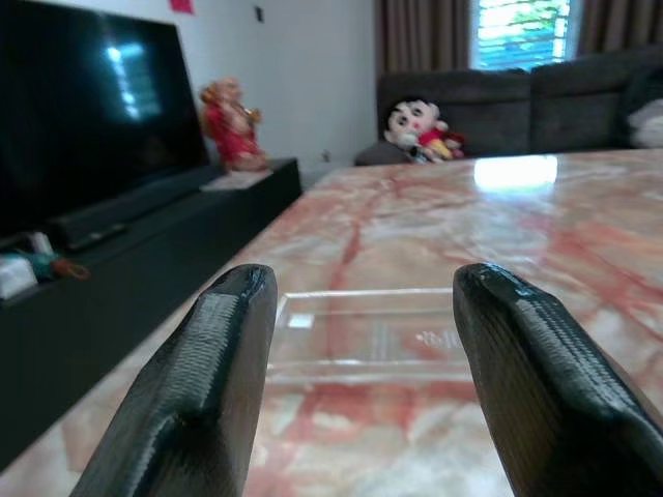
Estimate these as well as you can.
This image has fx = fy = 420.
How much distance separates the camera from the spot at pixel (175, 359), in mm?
61 mm
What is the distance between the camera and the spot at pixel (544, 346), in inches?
2.5 in
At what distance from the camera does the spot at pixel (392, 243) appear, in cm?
52.1 cm
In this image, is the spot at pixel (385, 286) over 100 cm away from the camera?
no
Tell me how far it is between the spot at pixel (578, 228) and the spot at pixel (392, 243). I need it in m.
0.220 m
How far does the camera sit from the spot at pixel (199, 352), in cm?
6.2 cm
